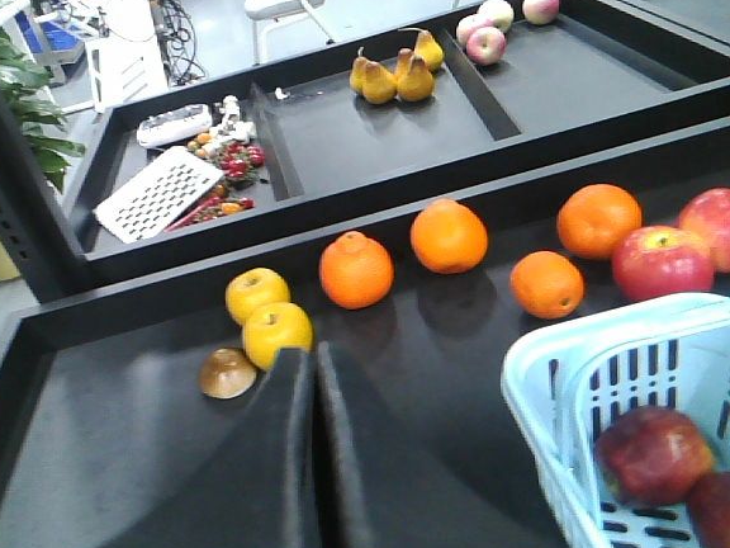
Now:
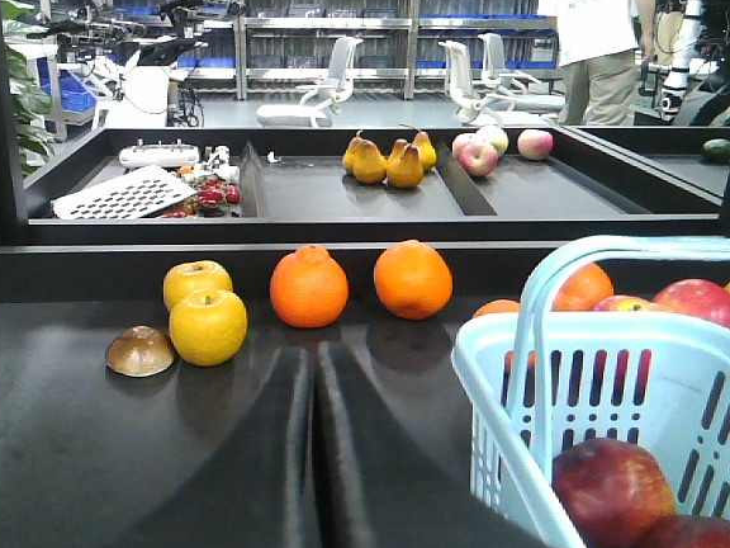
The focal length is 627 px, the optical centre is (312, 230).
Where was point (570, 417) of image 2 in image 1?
[614, 393]
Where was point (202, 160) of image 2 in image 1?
[215, 122]
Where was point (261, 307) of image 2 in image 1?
[316, 292]
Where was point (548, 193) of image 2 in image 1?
[564, 70]
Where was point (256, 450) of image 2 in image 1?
on the gripper
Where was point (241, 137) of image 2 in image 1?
[244, 80]
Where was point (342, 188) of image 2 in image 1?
[357, 116]
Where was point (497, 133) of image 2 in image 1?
[499, 8]
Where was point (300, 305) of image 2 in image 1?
[352, 293]
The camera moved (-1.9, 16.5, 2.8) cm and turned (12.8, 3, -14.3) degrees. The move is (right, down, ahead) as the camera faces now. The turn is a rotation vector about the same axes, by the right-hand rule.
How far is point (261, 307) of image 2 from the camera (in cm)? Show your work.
In image 1: (316, 292)
Lens distortion: small
Corrected for the turn = (316, 292) rotated by (-12.8, -3, 14.3) degrees = (248, 433)
Shift in y = 433 − 307 = 126 px
Pixels from centre = 433 − 230 = 203 px
Depth = (focal length × move down − pixels from centre × move ahead) ÷ shift = (627 × 16.5 − 203 × 2.8) ÷ 126 = (10345.5 − 568.4) ÷ 126 = 9777.1 ÷ 126 = 77.6 cm
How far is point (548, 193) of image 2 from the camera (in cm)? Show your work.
In image 1: (564, 70)
Lens distortion: small
Corrected for the turn = (564, 70) rotated by (-12.8, -3, 14.3) degrees = (535, 274)
Shift in y = 274 − 193 = 81 px
Pixels from centre = 274 − 230 = 44 px
Depth = (focal length × move down − pixels from centre × move ahead) ÷ shift = (627 × 16.5 − 44 × 2.8) ÷ 81 = (10345.5 − 123.2) ÷ 81 = 10222.3 ÷ 81 = 126.2 cm
